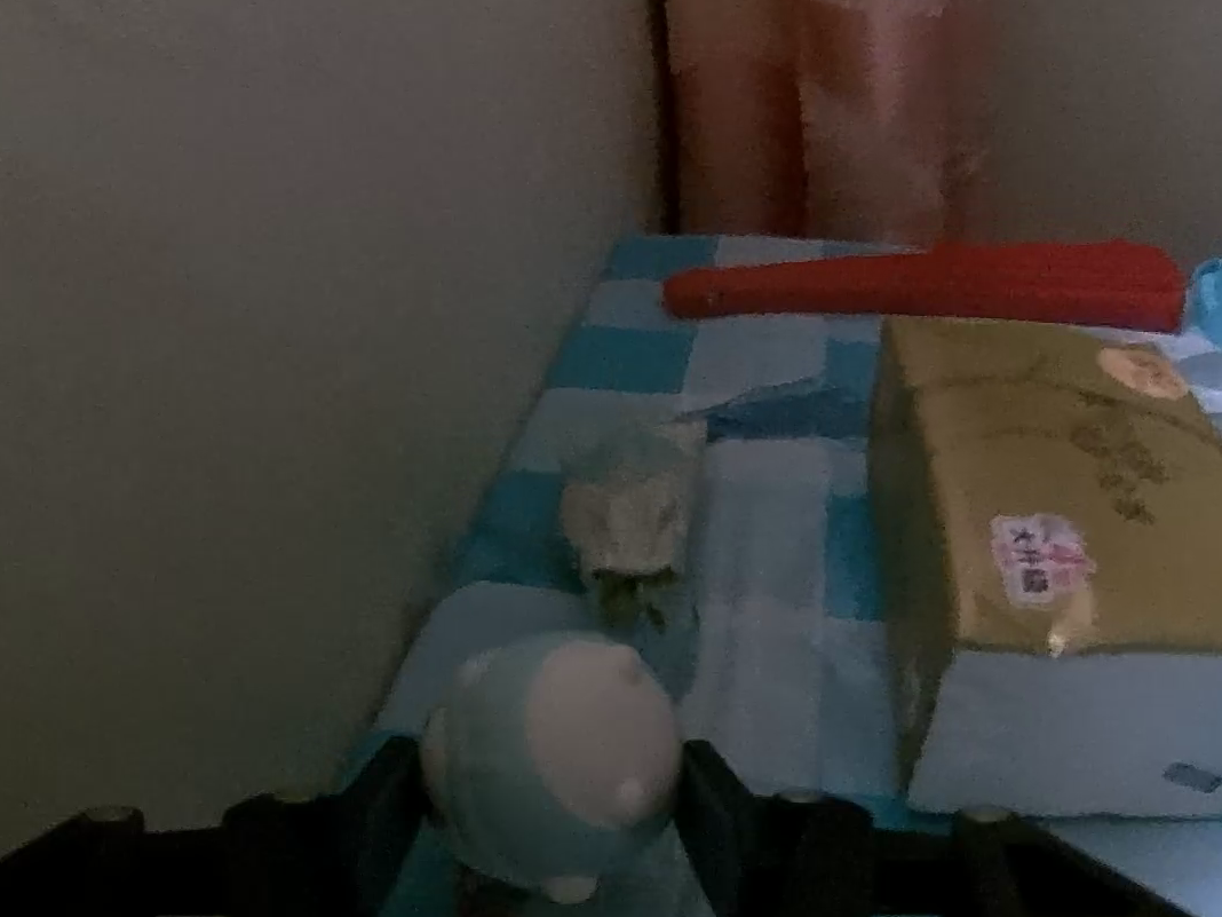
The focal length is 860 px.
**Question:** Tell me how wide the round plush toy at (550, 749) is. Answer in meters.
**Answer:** 0.043 meters

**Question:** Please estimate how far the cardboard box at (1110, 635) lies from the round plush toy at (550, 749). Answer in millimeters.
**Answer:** 104 millimeters

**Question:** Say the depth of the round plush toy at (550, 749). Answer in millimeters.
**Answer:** 133 millimeters

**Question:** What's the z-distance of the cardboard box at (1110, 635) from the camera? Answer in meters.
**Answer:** 0.132 meters

